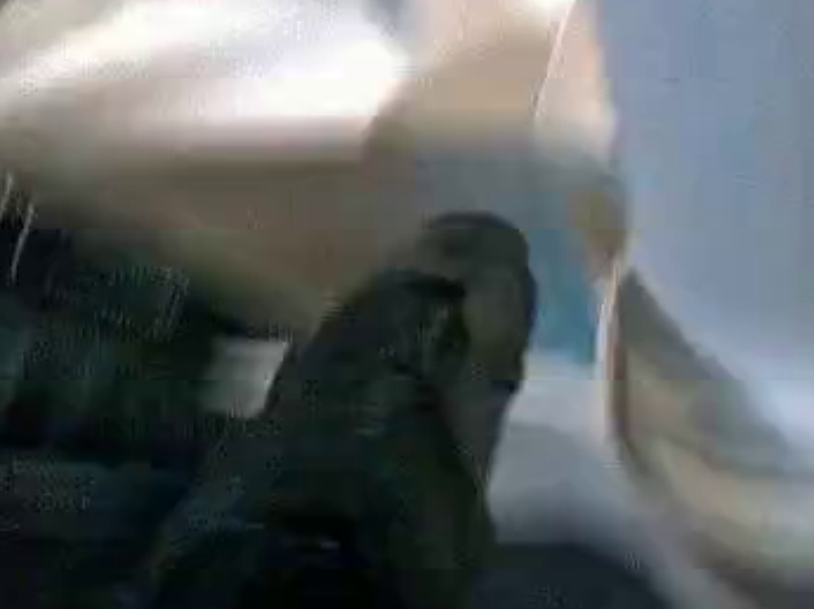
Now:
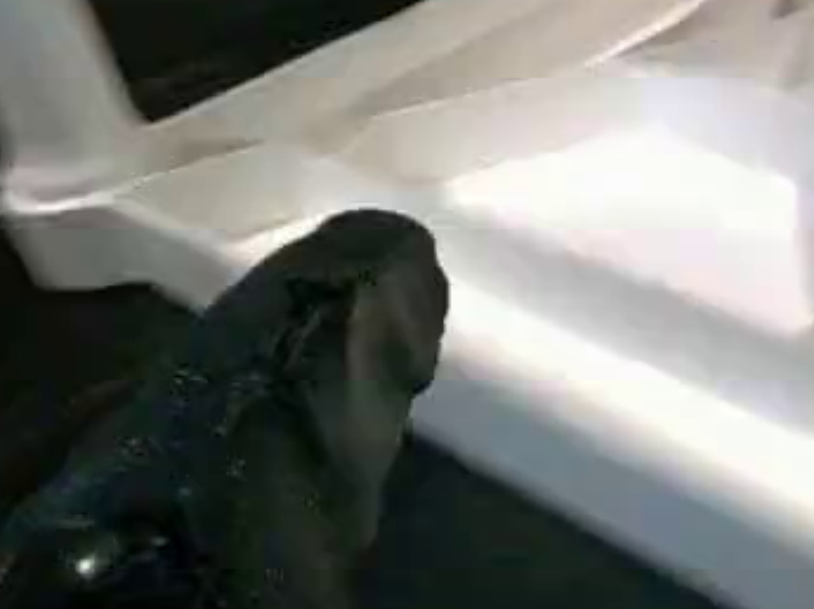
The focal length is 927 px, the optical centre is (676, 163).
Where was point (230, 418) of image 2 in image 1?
on the gripper
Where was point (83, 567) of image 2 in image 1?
on the gripper
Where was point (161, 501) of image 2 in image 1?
on the gripper
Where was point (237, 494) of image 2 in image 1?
on the gripper
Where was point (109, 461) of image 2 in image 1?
on the gripper
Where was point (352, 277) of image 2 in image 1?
on the gripper
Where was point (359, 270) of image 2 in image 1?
on the gripper
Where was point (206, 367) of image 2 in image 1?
on the gripper
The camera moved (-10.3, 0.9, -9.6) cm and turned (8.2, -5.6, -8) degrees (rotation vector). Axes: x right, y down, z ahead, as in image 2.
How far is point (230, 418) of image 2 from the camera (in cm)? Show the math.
Match in image 1: it moves with the camera, so can't triangulate
Estimated depth ≈ 6.2 cm
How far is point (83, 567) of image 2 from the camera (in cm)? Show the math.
Match in image 1: it moves with the camera, so can't triangulate
Estimated depth ≈ 5.2 cm
